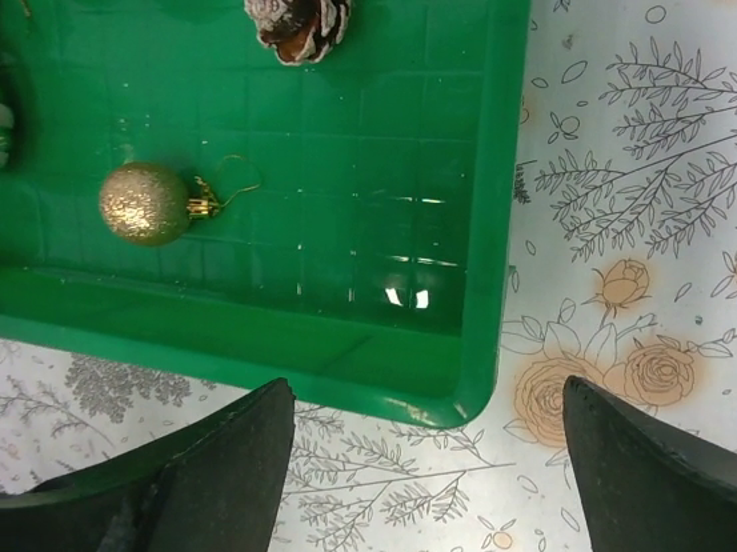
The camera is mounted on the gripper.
In the image, the sideways direction toward the frosted pine cone at (303, 30) for the gripper is left.
Best lateral move for the gripper to line up with the green tray at (380, 146): left.
Looking at the image, the frosted pine cone at (303, 30) is positioned relative to the green tray at (380, 146) in this vertical direction: up.
